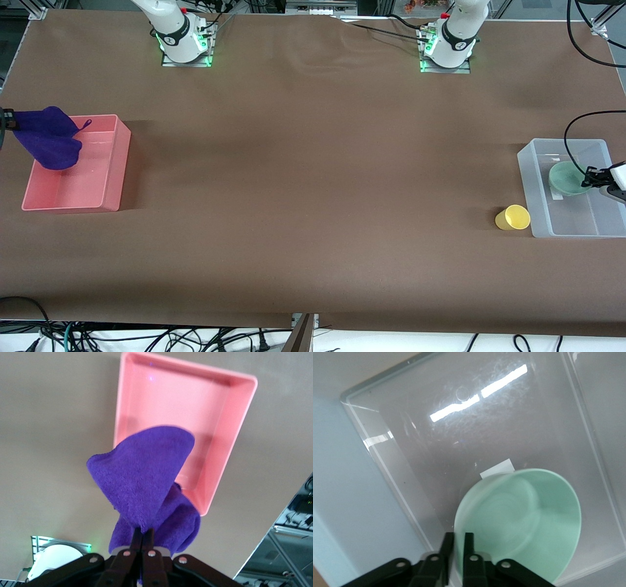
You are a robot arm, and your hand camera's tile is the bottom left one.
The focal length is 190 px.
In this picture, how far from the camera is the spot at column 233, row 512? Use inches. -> The spot at column 233, row 512 has a depth from the camera of 23.9 inches.
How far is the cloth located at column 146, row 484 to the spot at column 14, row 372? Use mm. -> A straight line from the cloth located at column 146, row 484 to the spot at column 14, row 372 would be 435 millimetres long.
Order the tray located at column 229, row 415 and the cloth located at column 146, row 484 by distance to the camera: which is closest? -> In the comparison between the tray located at column 229, row 415 and the cloth located at column 146, row 484, the closer to the camera is the cloth.
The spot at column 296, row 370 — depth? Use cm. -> The camera sees the spot at column 296, row 370 at a depth of 41.9 centimetres.
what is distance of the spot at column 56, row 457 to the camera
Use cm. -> Relative to the camera, the spot at column 56, row 457 sits at a depth of 49.8 centimetres.
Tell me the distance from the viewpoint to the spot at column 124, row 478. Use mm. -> The spot at column 124, row 478 has a depth from the camera of 172 millimetres.
